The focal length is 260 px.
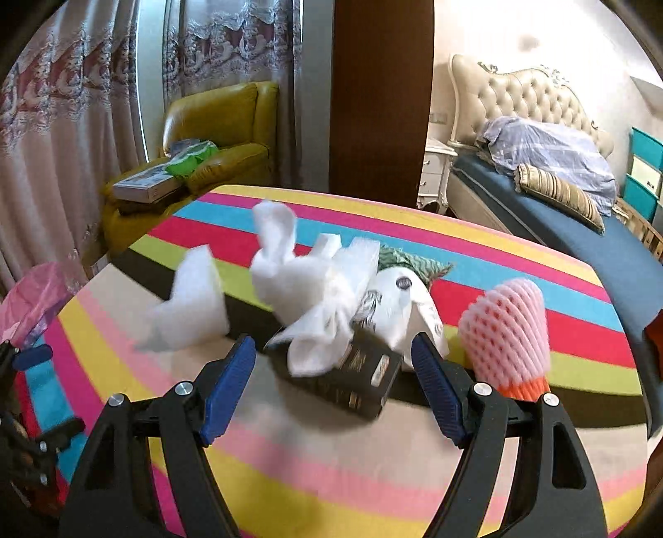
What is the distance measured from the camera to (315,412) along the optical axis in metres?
0.159

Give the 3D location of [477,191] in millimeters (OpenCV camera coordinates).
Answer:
(856, -495, 1304)

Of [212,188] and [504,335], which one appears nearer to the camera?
[504,335]

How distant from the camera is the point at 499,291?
0.504ft

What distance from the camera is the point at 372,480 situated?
12.1 centimetres

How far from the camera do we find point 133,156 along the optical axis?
1.147 meters

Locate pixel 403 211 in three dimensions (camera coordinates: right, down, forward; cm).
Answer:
(11.1, -10.0, 39.1)

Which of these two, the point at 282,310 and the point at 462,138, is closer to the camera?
the point at 282,310

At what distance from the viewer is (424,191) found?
1.538 m

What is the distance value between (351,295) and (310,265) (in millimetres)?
39

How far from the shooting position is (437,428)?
14.5 cm

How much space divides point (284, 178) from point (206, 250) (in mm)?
1636

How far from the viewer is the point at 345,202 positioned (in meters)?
0.415

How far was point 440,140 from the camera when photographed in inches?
62.54

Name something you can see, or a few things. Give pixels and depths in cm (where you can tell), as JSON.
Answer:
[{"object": "dark box", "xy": [359, 383], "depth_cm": 13.7}, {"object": "pink foam net", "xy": [508, 335]}, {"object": "striped table", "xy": [315, 468], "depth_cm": 12.8}, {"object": "bed", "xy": [545, 219], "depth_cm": 76.8}, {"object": "white bag", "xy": [398, 306], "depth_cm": 17.4}]

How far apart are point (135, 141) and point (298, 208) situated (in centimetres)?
160.9

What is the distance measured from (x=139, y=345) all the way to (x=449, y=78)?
6.745ft

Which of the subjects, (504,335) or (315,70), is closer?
(504,335)
